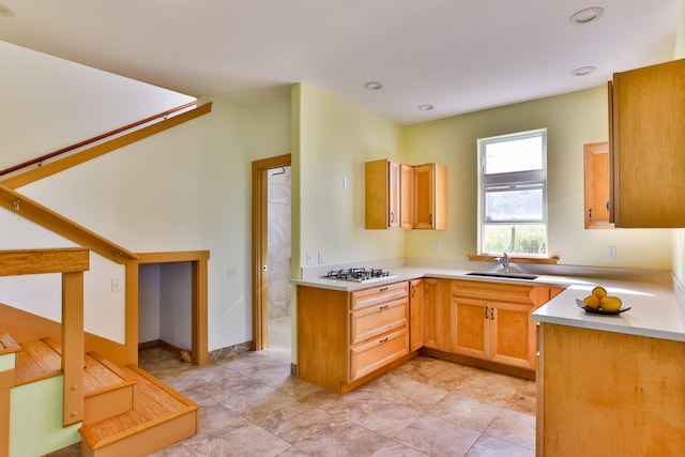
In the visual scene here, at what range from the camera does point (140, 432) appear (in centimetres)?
221

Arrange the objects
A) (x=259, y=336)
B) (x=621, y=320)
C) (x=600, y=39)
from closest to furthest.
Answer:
1. (x=621, y=320)
2. (x=600, y=39)
3. (x=259, y=336)

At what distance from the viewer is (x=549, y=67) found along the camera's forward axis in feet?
9.97

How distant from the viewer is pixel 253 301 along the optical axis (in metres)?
4.12

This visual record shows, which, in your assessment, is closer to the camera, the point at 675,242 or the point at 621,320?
the point at 621,320

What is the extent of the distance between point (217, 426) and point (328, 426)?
2.50ft

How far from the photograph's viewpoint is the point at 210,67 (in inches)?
121

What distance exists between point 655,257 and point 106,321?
4.76 meters

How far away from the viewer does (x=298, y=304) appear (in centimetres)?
338

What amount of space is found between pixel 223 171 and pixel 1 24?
1956mm

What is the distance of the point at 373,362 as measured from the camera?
3227mm

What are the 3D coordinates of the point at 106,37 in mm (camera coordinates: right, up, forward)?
(-1670, 1348, 2576)

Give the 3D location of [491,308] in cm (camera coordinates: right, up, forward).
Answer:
(140, -75, 341)

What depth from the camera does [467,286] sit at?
3568mm

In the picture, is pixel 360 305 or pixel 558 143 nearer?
pixel 360 305

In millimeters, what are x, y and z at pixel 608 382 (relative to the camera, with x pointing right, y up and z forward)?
(1305, -756, 1786)

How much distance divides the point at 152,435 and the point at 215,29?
266 centimetres

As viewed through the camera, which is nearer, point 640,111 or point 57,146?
point 640,111

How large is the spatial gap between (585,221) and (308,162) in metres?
2.57

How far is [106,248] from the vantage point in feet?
9.87

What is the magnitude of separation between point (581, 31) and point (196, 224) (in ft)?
11.8

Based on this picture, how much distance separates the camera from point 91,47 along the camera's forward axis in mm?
2707

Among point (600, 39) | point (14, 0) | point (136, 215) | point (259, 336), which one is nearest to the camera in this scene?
point (14, 0)
